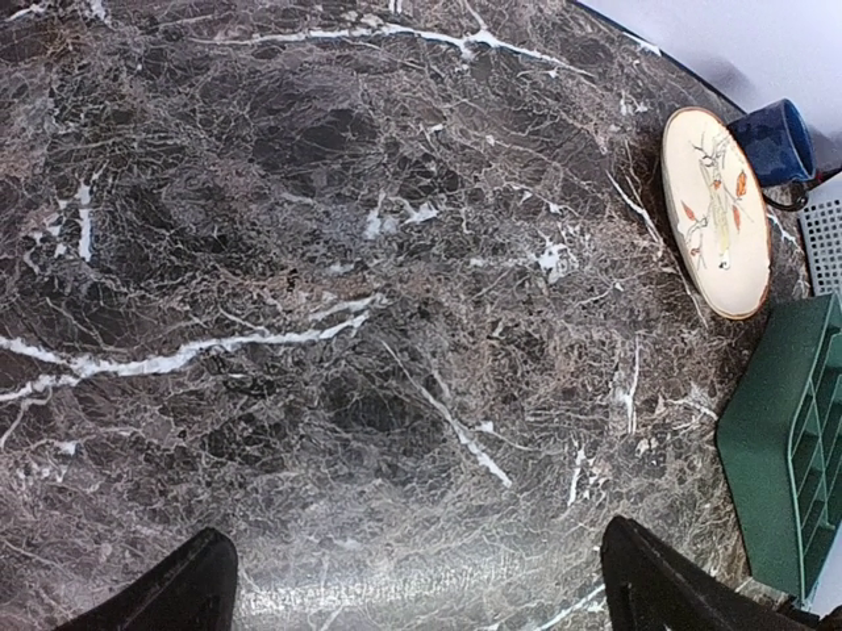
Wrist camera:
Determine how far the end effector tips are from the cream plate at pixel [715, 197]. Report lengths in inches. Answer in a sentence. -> The cream plate lies roughly 16.4 inches from the fingertips.
